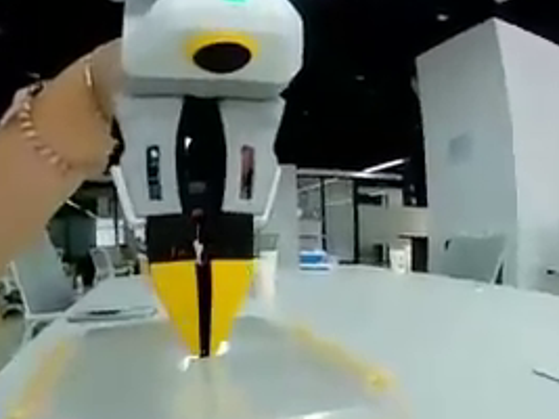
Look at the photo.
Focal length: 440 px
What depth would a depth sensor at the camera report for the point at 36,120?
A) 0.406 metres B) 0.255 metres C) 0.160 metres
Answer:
B)
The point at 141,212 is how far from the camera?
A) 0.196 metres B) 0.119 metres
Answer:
A)
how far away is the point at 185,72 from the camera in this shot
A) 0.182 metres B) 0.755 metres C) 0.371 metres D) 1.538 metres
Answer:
A)
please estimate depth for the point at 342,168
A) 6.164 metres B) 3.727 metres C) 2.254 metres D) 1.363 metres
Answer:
A)
